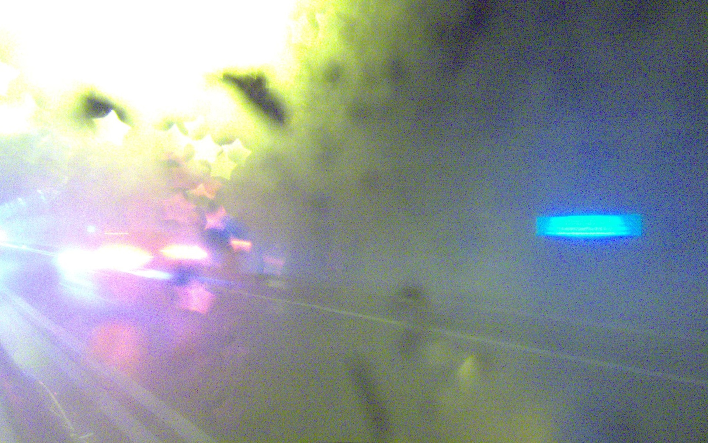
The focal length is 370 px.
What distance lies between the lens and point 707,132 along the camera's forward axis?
4553 millimetres

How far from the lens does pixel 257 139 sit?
999 cm

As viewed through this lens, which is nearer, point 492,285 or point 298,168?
point 492,285

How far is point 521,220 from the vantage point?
601cm

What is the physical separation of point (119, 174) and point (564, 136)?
61.2 feet

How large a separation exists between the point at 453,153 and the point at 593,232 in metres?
2.57

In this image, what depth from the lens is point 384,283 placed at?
7.53m

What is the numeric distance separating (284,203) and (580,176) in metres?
6.90

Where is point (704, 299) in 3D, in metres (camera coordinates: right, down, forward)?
(4.36, 0.95, 4.51)

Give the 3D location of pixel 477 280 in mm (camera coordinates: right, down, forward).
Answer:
(2218, 999, 6337)

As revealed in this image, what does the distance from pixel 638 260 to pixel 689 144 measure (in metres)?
1.54

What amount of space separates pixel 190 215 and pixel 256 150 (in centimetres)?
473

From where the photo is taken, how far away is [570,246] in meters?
5.50

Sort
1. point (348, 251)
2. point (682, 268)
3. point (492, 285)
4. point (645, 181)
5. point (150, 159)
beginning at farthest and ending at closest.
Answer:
1. point (150, 159)
2. point (348, 251)
3. point (492, 285)
4. point (645, 181)
5. point (682, 268)

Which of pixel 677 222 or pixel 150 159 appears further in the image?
pixel 150 159

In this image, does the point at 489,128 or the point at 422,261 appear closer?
the point at 489,128

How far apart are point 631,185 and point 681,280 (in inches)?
51.6

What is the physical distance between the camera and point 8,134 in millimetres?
13716

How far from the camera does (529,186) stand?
595cm

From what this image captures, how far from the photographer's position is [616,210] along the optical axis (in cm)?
518

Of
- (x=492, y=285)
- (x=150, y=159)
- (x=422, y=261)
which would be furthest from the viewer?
(x=150, y=159)

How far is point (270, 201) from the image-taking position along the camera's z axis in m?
10.4

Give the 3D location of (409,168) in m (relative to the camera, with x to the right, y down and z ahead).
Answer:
(1.22, -1.01, 7.38)
